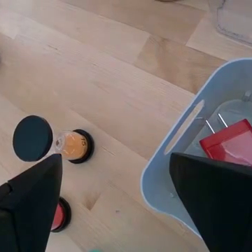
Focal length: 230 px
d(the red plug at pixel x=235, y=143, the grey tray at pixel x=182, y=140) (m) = 0.045
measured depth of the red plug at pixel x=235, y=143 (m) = 0.217
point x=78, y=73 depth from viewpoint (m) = 0.327
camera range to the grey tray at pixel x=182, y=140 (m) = 0.228
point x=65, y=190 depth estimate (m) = 0.301
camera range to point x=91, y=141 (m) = 0.299
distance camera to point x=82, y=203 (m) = 0.290
